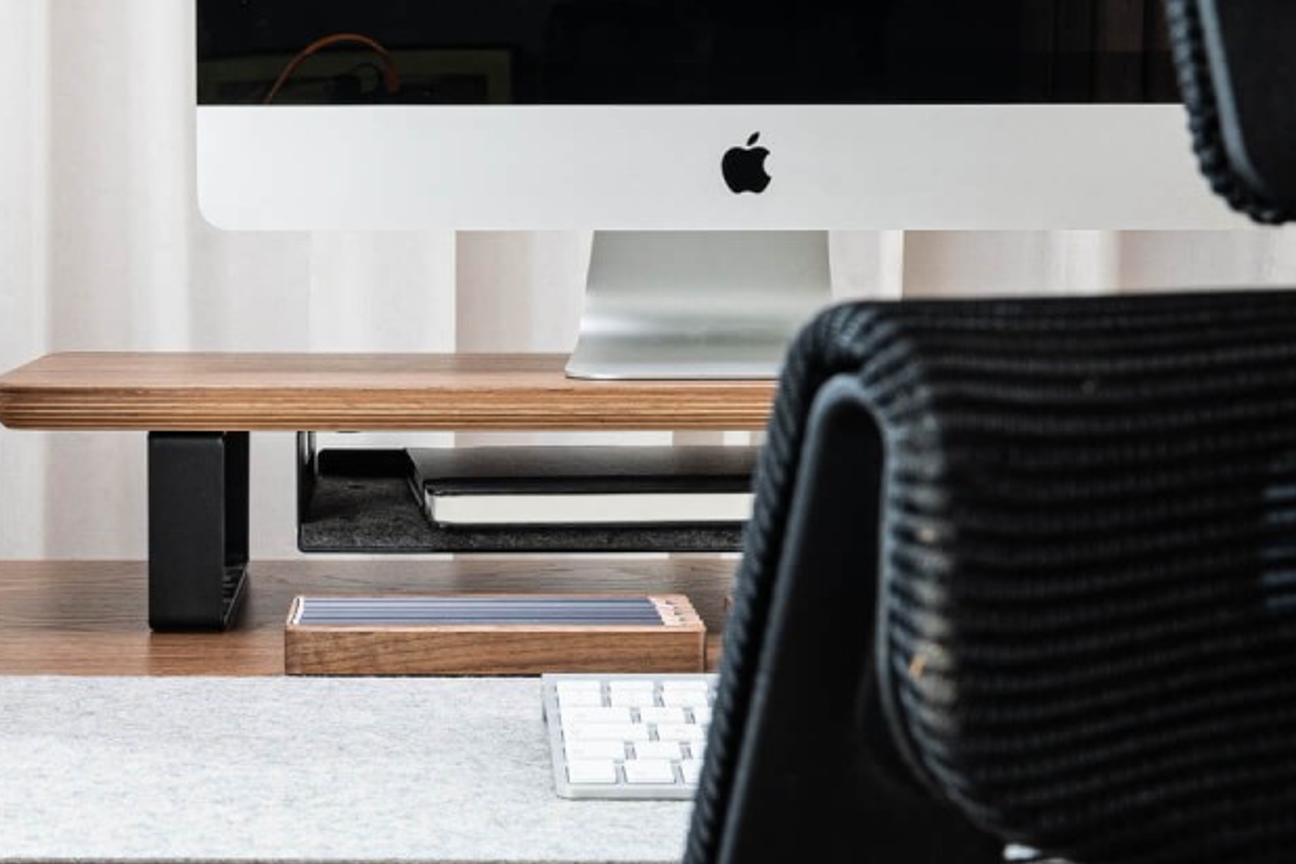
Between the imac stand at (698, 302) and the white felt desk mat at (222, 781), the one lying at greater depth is the imac stand.
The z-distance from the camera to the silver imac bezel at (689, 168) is 139 centimetres.
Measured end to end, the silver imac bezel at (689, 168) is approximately 47 centimetres.
